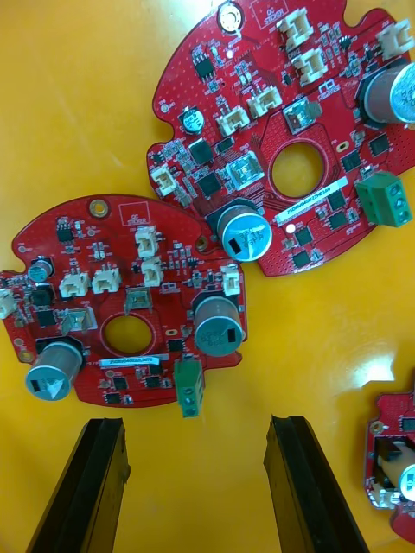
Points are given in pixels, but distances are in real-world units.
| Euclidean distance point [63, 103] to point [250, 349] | 11.5 centimetres |
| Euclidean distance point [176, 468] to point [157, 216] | 11.7 centimetres |
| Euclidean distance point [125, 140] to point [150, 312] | 6.2 centimetres |
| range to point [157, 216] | 11.2 centimetres |
